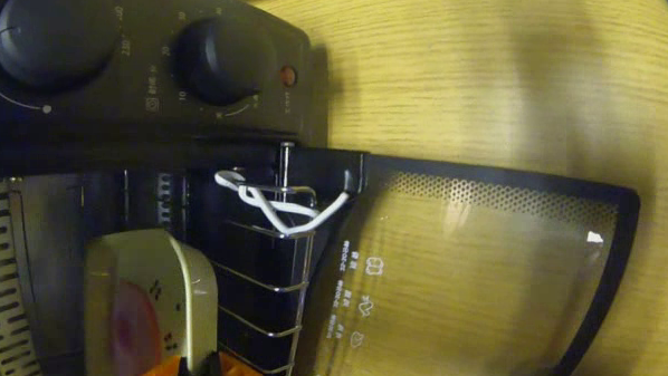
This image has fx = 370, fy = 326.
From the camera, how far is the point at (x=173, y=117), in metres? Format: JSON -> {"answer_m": 0.113}
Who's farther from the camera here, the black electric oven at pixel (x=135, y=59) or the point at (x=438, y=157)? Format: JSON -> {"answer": "point at (x=438, y=157)"}
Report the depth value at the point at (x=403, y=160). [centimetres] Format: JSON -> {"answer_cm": 17.6}
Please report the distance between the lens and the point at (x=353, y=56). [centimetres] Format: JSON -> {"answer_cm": 18.4}
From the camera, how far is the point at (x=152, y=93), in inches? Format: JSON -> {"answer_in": 4.1}
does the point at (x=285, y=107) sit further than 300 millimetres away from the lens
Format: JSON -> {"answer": false}
